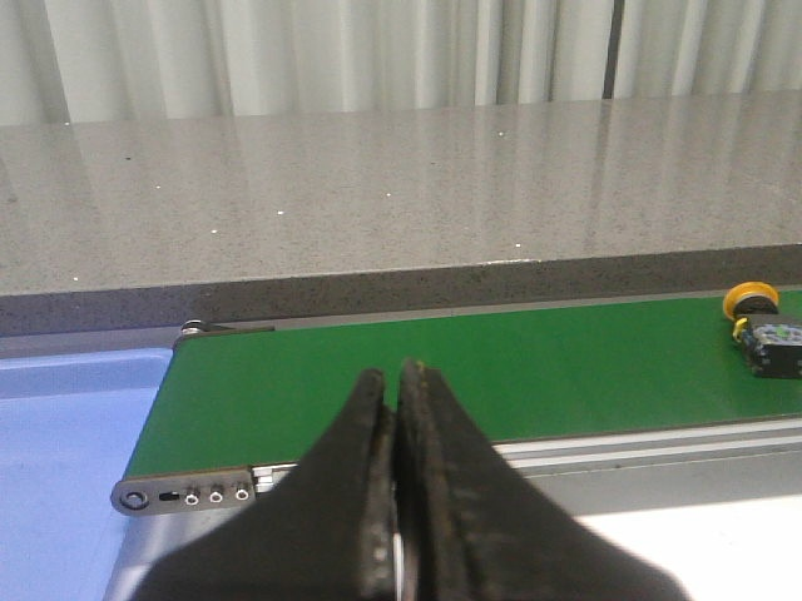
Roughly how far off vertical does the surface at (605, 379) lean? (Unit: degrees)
90°
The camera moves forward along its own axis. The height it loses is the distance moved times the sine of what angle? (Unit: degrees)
30°
